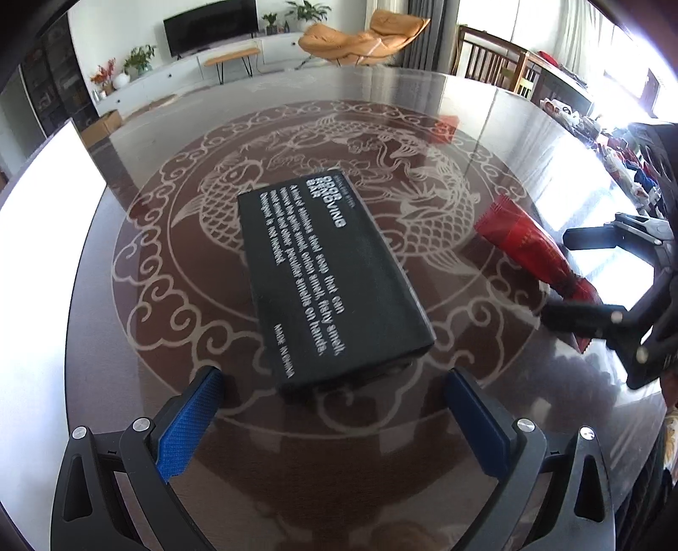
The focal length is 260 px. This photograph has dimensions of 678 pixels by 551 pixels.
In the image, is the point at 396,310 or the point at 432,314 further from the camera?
the point at 432,314

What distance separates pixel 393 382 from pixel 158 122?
16.10 inches

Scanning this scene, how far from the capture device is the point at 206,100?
266 millimetres

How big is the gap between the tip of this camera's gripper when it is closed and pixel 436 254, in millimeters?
79

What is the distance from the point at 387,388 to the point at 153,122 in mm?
430

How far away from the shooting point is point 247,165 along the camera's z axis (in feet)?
0.56

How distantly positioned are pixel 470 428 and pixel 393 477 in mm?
37

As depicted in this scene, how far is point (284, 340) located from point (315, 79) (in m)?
0.39

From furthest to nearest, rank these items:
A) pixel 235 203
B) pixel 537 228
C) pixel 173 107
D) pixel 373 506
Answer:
pixel 173 107 > pixel 235 203 > pixel 537 228 > pixel 373 506

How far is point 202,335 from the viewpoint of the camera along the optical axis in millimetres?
112

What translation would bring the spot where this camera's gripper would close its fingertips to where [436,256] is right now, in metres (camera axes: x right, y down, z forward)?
(0.057, -0.054, 0.003)

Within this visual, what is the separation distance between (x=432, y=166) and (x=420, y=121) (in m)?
0.09

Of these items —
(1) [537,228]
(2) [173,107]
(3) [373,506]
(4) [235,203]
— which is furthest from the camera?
(2) [173,107]

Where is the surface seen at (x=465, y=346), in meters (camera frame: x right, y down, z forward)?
(0.063, 0.026, 0.110)

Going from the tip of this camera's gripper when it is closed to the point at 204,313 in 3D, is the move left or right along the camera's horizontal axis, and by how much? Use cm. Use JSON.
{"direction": "left", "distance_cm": 6.3}

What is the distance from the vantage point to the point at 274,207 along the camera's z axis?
0.10 metres

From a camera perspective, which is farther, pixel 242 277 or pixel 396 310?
pixel 242 277

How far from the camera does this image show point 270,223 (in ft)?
0.32

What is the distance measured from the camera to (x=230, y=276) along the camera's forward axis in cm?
12.6

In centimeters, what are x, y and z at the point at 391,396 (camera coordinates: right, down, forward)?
(2.5, 4.3, 10.1)

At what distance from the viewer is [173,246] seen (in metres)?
0.14

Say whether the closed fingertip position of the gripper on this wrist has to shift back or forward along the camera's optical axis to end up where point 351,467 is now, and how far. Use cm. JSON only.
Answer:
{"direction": "back", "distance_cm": 4.4}

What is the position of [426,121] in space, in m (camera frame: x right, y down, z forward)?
(0.100, -0.181, 0.220)

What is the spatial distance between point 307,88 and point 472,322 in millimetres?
330

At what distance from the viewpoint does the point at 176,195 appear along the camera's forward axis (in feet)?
0.52

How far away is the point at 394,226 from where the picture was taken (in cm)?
14.3

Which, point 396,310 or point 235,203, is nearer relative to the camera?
point 396,310
